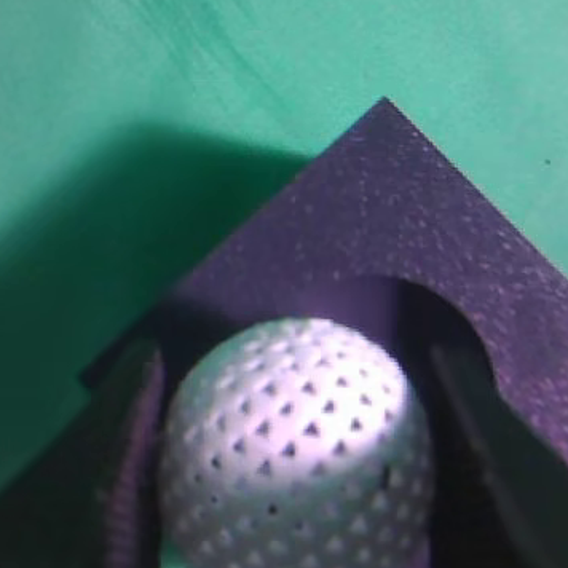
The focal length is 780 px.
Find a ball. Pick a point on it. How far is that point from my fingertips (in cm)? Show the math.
Where the fingertips would meet: pixel (291, 344), depth ≈ 12.1 cm
Ball: pixel (295, 465), depth ≈ 9.5 cm
Forward = object depth - fingertip depth = 9.5 - 12.1 = -2.6 cm
Right of the fingertips ≈ 0.1 cm
Down from the fingertips ≈ 0.9 cm
Total distance = √(forward² + right² + down²) = √((-2.6)² + 0.1² + 0.9²) = 2.8 cm
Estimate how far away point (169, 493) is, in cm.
9.9
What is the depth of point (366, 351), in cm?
11.0
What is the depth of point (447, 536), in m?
0.095
